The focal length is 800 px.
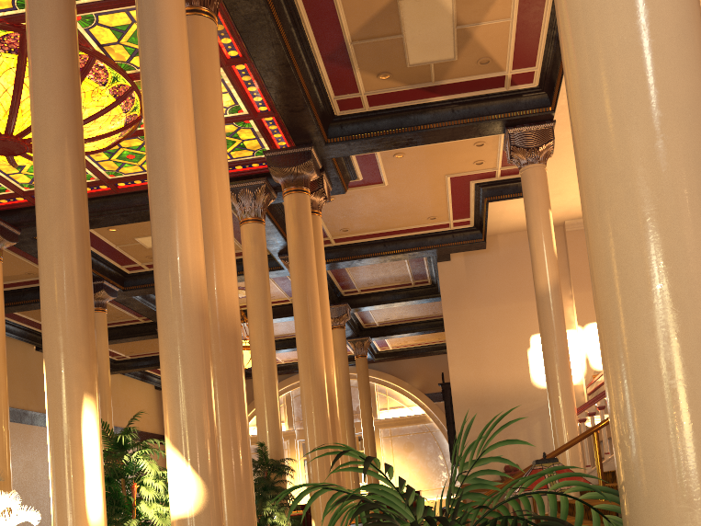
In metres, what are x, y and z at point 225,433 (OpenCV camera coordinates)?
(-0.96, 1.31, 6.15)

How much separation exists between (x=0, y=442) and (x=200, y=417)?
7418 mm

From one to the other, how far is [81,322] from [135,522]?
160 centimetres

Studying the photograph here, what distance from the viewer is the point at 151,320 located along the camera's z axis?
1997 centimetres

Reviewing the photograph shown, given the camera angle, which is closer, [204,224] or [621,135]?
[621,135]

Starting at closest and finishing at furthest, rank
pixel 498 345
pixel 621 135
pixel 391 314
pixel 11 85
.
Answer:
1. pixel 621 135
2. pixel 11 85
3. pixel 498 345
4. pixel 391 314

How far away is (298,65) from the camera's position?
30.5 ft

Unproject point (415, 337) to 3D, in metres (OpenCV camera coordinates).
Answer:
(2.08, 2.36, 25.31)

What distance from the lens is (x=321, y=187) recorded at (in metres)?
11.7

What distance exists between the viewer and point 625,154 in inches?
74.6

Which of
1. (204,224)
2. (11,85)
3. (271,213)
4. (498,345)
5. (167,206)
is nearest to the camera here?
(167,206)

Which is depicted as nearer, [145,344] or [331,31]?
[331,31]

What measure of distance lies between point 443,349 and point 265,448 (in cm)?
1625

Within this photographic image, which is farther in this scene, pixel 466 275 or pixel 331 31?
pixel 466 275

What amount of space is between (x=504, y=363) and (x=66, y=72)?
11296mm

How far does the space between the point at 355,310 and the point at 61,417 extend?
14393 mm

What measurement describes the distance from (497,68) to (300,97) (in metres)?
2.41

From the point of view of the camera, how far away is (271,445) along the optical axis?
1087 centimetres

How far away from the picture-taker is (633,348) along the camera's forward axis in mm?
1792

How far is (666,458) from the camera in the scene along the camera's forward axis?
1.69 metres

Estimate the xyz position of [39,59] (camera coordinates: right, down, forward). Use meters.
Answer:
(-2.22, -1.41, 6.27)

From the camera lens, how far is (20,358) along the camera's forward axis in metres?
19.8

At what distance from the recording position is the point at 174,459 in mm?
5327
